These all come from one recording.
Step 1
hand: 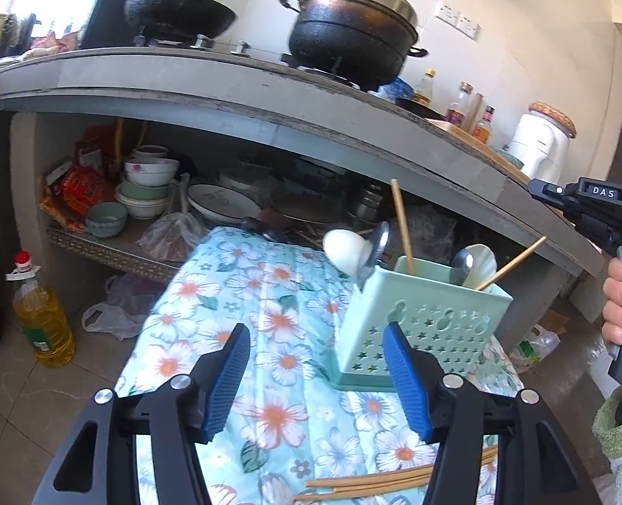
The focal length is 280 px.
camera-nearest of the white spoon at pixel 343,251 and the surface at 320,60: The white spoon at pixel 343,251.
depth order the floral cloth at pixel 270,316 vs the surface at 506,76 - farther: The surface at 506,76.
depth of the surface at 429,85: 0.73 m.
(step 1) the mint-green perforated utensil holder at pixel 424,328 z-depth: 0.25 m.
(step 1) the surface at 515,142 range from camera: 0.75 m.
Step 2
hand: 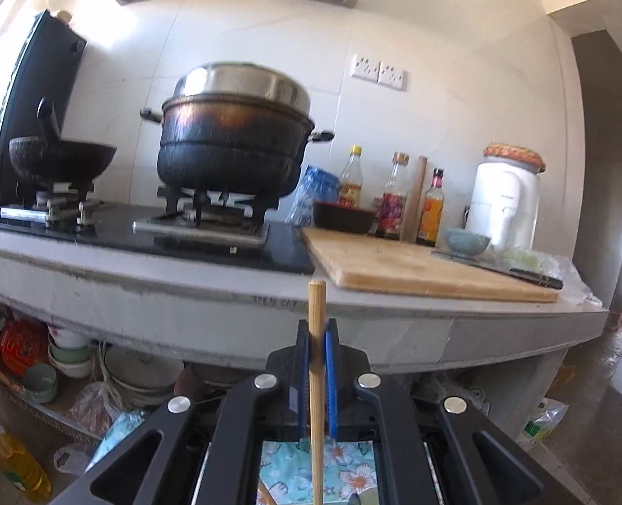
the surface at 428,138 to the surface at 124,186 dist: 0.98 m.
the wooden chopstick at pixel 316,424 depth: 0.12 m.
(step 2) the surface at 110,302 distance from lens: 0.22 m.
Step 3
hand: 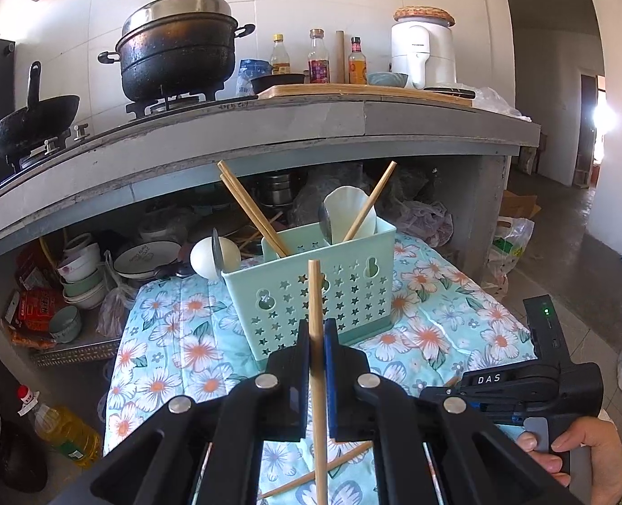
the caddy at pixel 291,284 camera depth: 0.27 m.
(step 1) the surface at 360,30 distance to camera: 0.40 m.
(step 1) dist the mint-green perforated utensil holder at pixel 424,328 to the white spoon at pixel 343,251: 0.11 m.
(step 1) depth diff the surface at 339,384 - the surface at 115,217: -0.26 m.
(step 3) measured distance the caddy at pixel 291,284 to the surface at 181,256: 0.47 m.
